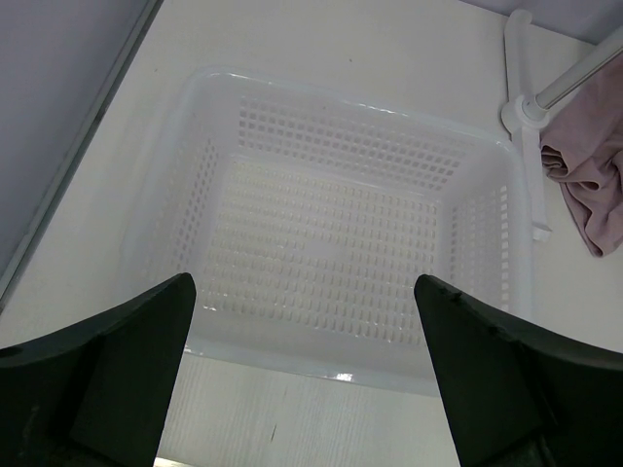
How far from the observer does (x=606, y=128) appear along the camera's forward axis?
1.723ft

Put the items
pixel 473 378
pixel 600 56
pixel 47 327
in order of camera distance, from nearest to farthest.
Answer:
1. pixel 473 378
2. pixel 47 327
3. pixel 600 56

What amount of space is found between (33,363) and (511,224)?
389mm

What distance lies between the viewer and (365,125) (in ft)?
1.290

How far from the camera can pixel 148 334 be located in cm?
10.8

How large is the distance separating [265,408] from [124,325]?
1.030 ft

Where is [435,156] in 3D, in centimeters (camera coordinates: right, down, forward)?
(13.5, -8.9, 41.7)

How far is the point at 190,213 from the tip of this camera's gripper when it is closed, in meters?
0.265

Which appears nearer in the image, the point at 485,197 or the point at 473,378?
the point at 473,378

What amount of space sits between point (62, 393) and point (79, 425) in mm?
10

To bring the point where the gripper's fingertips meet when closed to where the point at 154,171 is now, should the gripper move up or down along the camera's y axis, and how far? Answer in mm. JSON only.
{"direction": "up", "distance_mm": 75}

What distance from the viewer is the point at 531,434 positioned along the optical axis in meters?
0.076

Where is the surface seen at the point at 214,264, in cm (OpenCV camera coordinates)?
(-10.5, 2.9, 40.5)

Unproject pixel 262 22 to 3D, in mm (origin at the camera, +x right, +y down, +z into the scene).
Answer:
(-71, -299, 526)

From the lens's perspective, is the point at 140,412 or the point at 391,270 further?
the point at 391,270

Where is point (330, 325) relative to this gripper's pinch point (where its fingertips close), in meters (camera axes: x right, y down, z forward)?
(0.021, 0.075, 0.255)

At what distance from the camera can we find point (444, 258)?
445mm

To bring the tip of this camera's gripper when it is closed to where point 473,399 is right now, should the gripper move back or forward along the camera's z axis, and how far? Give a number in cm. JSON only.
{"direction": "back", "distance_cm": 4.6}

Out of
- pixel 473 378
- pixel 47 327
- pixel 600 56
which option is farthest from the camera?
pixel 600 56

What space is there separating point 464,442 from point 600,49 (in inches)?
19.02

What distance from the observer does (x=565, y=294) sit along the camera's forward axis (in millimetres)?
463

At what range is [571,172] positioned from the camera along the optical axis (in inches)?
19.85

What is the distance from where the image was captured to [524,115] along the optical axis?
507 mm

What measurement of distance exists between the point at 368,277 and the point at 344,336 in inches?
2.78

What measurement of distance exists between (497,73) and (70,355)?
64.7 cm

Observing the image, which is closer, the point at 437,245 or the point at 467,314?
the point at 467,314

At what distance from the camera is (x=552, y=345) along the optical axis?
0.265ft
